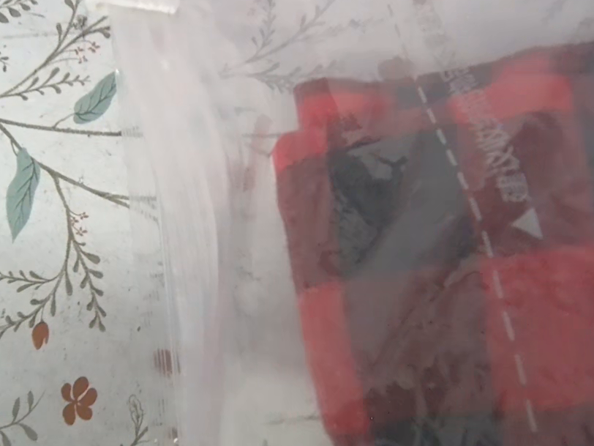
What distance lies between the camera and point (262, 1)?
22.5cm

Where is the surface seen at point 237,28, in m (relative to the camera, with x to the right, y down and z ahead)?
(-0.028, -0.080, 0.224)

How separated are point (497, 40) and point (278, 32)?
3.38 inches

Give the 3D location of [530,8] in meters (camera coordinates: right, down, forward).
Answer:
(0.087, -0.076, 0.216)

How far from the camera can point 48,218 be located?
20.3 centimetres

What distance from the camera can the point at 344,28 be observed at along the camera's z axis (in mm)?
220

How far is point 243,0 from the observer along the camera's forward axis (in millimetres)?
227

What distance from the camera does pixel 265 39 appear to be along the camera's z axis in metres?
0.221

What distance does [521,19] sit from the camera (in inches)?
8.49

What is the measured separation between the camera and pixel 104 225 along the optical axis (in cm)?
20.1

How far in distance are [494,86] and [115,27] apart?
0.539ft

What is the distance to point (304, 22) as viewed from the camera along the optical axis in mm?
221

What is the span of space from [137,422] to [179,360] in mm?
27

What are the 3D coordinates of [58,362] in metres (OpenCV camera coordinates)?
(-0.099, 0.054, 0.186)

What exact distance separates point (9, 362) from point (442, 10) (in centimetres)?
22.5

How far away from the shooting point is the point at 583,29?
213mm
